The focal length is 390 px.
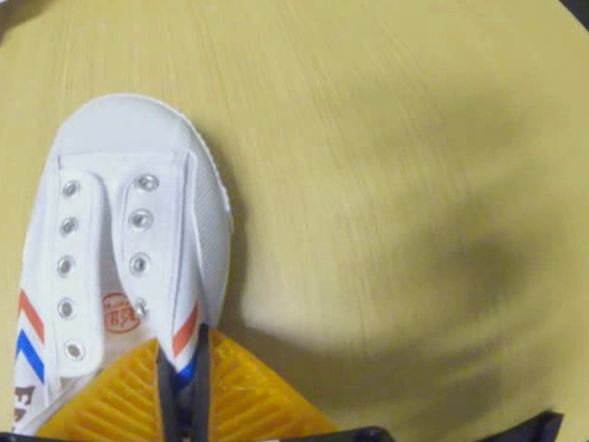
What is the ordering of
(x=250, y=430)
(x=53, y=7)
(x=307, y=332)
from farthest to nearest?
1. (x=53, y=7)
2. (x=307, y=332)
3. (x=250, y=430)

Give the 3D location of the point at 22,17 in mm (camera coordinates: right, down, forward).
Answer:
(-231, -212, 241)

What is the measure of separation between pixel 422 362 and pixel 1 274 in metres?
0.246

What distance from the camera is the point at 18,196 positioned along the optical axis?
201mm

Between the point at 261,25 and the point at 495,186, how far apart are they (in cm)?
18.0

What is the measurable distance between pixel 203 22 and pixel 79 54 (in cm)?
9.5

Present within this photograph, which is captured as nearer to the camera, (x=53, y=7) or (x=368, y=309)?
(x=368, y=309)

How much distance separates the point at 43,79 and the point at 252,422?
0.907 ft

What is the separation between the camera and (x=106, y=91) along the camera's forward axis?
21.5 cm

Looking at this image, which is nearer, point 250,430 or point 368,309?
point 250,430

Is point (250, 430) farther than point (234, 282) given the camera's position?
No

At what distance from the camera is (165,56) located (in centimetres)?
21.9

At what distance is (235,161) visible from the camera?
202 millimetres

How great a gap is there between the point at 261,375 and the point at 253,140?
13.8 centimetres

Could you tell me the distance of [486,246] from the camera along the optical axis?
18.9cm

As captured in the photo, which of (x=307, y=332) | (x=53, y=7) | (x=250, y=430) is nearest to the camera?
(x=250, y=430)

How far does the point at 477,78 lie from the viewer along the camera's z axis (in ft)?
0.686

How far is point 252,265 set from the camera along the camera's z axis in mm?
191

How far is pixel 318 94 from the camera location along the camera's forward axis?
0.209 meters

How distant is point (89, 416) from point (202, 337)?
5.3 centimetres

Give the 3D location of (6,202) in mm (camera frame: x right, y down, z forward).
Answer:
(-181, -11, 200)

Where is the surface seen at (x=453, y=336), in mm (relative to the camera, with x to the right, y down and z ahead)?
(84, 66, 180)

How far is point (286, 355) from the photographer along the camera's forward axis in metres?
0.181
